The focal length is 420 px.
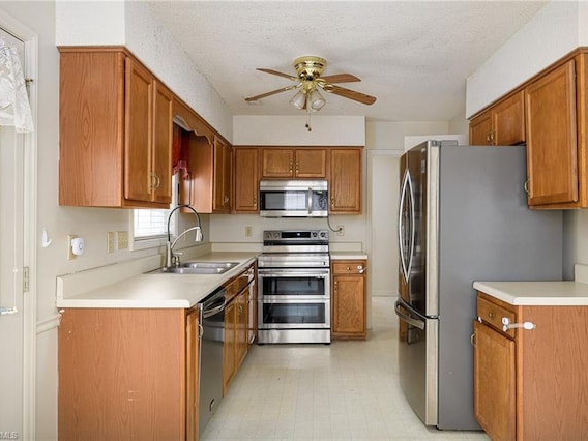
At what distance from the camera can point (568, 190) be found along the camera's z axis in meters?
2.05

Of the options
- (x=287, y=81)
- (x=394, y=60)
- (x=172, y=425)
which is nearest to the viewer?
(x=172, y=425)

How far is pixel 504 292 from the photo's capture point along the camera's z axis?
6.91 feet

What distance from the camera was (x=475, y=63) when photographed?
9.99 feet

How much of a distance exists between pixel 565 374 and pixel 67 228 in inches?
98.9

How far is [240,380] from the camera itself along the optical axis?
3377 millimetres

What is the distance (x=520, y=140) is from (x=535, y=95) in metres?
0.27

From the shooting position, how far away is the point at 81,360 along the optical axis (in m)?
2.00

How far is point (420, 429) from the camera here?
102 inches

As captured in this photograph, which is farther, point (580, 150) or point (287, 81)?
point (287, 81)

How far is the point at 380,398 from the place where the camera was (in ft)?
9.99

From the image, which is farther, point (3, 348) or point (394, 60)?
point (394, 60)

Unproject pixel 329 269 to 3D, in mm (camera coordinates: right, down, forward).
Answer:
(369, 507, 4348)

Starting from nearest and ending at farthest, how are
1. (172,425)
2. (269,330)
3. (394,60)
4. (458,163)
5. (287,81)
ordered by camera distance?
(172,425)
(458,163)
(394,60)
(287,81)
(269,330)

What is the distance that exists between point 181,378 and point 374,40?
2251 millimetres

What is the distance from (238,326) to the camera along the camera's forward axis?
10.8ft

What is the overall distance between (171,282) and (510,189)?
2088 mm

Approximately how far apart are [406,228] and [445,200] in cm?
46

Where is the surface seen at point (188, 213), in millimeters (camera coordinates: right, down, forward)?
(-980, -63, 3973)

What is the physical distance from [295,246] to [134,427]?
2.89 metres

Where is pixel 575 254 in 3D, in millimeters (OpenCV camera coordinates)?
(1681, 201, 2486)

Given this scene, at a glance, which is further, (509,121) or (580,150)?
(509,121)

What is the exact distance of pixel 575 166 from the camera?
2.02 m
